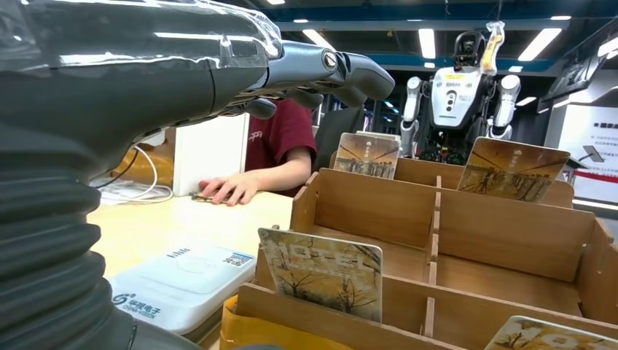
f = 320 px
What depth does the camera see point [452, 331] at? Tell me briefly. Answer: Roughly 14.2 cm from the viewpoint.
